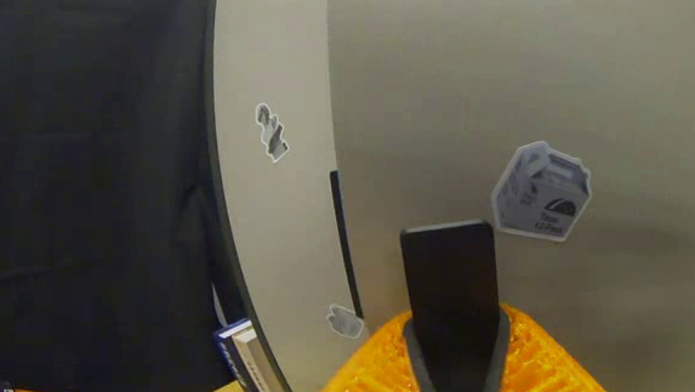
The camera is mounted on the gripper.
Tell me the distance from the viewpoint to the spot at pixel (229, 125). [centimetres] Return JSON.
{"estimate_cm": 41.9}
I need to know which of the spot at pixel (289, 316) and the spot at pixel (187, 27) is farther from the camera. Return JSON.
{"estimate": "spot at pixel (187, 27)"}
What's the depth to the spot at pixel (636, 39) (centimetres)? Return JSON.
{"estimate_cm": 15.5}
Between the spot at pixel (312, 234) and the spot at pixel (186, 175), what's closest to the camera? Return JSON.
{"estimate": "spot at pixel (312, 234)"}
